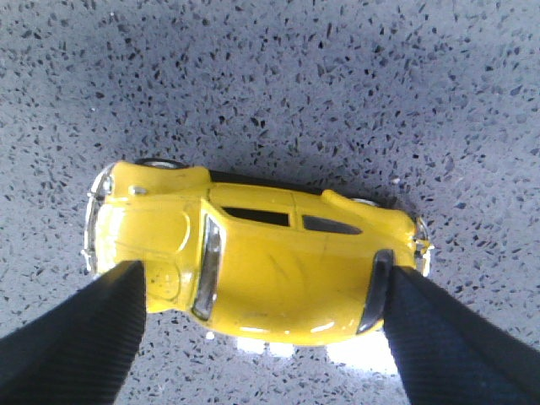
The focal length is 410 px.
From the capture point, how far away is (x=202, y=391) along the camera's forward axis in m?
0.17

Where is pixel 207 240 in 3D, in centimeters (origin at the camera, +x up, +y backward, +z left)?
(-1.3, -11.5, 1.6)

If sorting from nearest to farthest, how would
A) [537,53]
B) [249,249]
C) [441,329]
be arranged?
[441,329] → [249,249] → [537,53]

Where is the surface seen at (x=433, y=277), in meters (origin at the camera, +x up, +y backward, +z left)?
(-0.031, -0.155, -0.061)

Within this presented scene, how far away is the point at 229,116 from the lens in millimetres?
148

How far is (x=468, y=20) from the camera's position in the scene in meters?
0.14

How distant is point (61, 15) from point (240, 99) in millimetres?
68

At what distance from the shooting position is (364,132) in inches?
5.74

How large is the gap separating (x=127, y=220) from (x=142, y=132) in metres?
0.05

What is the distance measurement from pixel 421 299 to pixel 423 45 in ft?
0.28

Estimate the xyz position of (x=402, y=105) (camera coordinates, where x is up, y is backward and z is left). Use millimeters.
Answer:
(30, -143, -46)

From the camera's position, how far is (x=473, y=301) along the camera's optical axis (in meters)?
0.16

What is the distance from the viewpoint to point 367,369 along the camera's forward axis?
164 mm

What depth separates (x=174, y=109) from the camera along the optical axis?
0.15 m

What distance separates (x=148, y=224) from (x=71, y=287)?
0.07 metres

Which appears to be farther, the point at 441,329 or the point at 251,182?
the point at 251,182

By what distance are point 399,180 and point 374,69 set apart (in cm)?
4.0

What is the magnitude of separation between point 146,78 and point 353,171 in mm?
80

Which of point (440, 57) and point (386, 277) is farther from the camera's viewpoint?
point (440, 57)

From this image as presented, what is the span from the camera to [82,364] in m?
0.08

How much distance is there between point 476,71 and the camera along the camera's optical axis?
0.14 metres

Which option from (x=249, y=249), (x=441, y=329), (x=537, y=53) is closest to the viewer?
(x=441, y=329)
